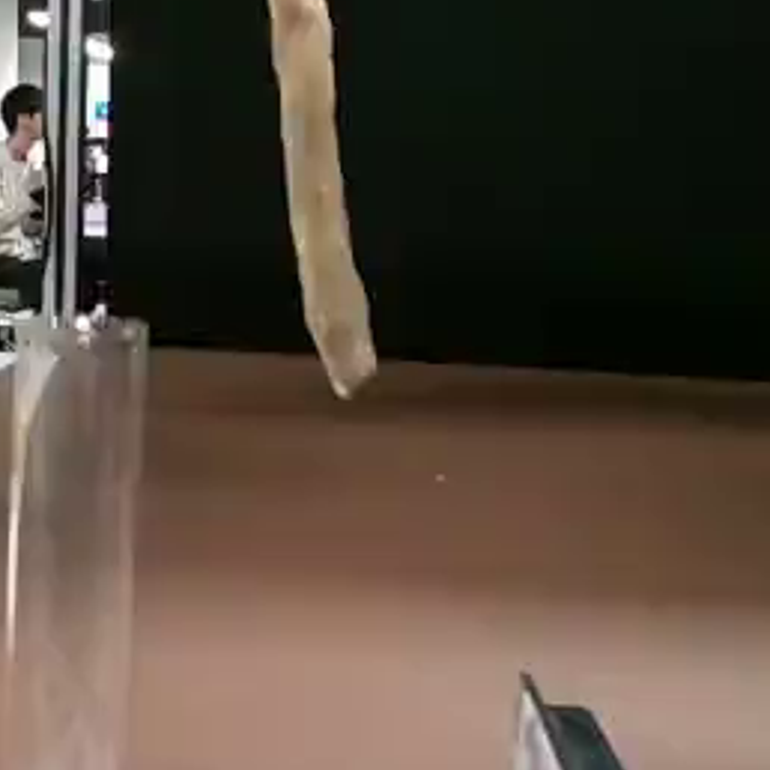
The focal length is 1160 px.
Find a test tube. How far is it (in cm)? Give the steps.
Location: (82, 371)
Endpoints: (6, 599), (128, 606)
Apparent size = √((128 − 6)² + (606 − 599)²) = 122 px
Real size ≈ 2.0 cm
Depth = focal length × real size / apparent size = 1160 × 2.0 / 122 = 19.0 cm
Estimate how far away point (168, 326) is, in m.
1.38
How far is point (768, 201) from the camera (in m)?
1.27
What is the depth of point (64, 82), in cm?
130.8
